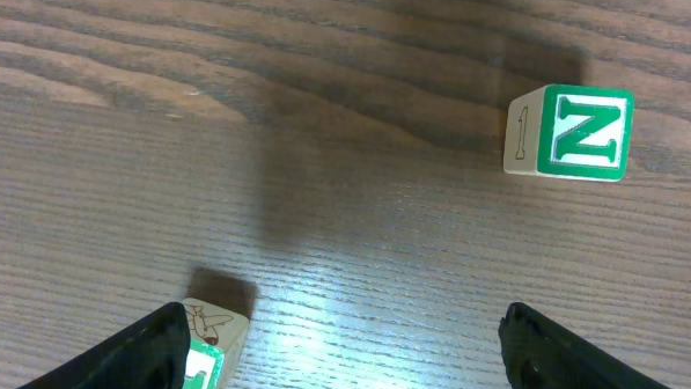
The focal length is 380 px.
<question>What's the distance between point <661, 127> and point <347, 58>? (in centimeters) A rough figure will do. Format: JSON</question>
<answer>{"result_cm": 13}</answer>
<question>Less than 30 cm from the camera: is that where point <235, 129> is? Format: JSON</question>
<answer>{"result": true}</answer>
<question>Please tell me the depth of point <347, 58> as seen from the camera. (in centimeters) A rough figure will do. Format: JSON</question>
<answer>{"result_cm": 15}</answer>
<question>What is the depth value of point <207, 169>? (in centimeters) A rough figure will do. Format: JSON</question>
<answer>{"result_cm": 16}</answer>
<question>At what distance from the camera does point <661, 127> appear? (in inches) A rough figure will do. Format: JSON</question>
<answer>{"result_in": 6}</answer>
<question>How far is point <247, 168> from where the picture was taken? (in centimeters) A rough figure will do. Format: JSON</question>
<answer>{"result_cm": 16}</answer>
